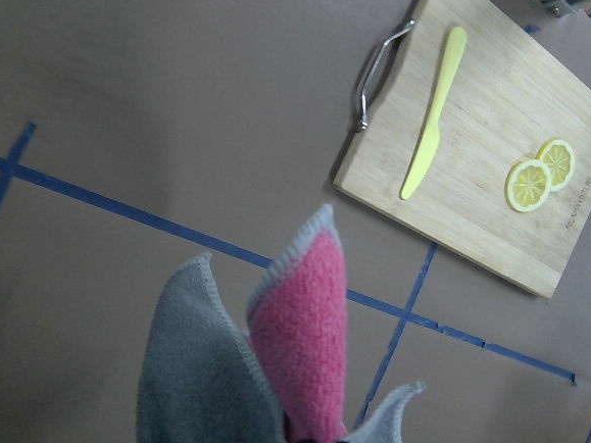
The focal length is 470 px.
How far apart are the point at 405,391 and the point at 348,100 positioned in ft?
0.99

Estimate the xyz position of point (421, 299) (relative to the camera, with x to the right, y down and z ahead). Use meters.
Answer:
(0.138, 0.086, 0.523)

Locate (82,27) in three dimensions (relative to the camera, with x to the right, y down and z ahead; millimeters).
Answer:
(-162, -148, 357)

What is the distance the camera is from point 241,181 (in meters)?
0.42

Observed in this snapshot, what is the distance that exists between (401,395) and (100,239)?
277 millimetres

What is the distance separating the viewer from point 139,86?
379 mm

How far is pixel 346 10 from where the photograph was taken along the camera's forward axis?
0.43 metres

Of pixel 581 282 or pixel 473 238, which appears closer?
pixel 473 238

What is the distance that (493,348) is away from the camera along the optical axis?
57.8 cm

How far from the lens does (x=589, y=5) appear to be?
0.50 meters

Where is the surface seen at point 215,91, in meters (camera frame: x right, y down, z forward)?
(-0.068, -0.111, 0.402)

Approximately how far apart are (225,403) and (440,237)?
35.6 cm

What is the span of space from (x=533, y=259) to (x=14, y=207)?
53.4cm

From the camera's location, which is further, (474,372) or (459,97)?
(474,372)

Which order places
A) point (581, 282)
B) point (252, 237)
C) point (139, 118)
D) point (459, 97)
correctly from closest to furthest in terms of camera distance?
point (139, 118) → point (252, 237) → point (459, 97) → point (581, 282)

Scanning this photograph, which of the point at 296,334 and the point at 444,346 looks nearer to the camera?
the point at 296,334

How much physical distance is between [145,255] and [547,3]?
497mm

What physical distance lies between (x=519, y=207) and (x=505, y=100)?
0.392 feet

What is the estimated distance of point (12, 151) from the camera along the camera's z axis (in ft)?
1.16

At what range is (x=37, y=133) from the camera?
1.170 feet

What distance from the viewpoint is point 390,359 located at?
52.1 cm

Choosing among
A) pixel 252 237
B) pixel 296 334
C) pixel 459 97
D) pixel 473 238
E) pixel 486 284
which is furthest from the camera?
pixel 486 284

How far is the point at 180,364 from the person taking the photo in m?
0.22
